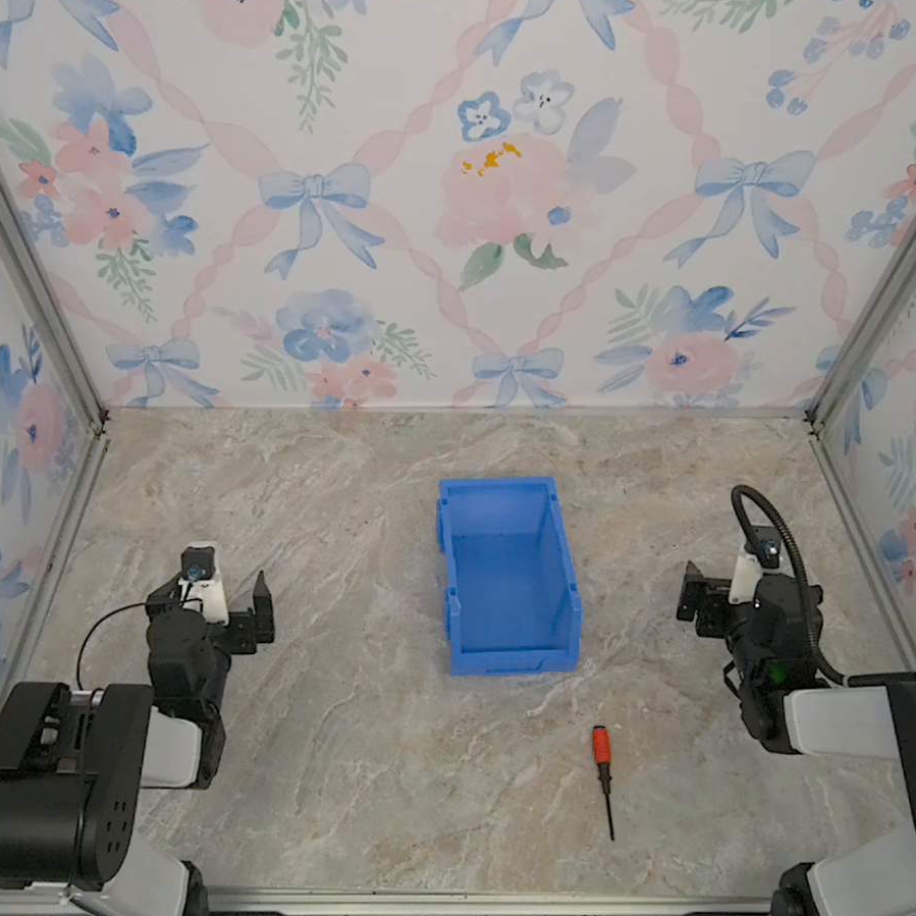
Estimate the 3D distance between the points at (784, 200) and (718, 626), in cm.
55.4
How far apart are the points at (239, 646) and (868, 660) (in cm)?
77.9
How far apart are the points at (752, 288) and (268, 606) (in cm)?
80.3
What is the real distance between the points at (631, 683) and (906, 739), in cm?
44.3
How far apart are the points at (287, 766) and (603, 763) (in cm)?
36.3
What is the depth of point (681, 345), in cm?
116.2
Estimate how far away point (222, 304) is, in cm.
110.7
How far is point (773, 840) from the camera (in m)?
0.83
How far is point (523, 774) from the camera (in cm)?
87.3
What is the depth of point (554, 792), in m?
0.86
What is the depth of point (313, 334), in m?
1.15
